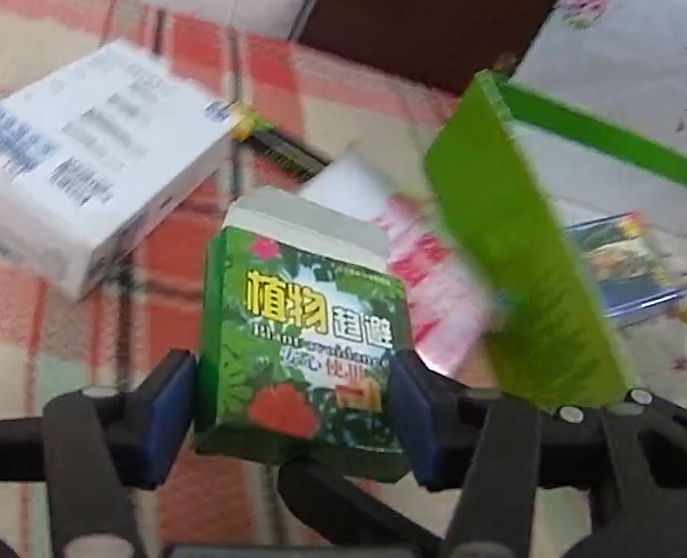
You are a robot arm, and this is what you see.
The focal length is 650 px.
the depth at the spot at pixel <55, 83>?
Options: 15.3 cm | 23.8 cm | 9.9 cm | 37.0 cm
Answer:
23.8 cm
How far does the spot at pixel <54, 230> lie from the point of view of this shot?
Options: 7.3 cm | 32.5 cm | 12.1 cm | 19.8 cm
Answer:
19.8 cm
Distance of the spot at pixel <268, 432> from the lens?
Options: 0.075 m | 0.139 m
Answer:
0.139 m
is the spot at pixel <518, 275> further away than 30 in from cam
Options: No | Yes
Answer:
No
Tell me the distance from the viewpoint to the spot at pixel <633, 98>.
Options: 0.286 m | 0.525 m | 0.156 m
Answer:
0.525 m
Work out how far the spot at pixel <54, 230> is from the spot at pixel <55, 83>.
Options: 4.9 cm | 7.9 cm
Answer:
7.9 cm
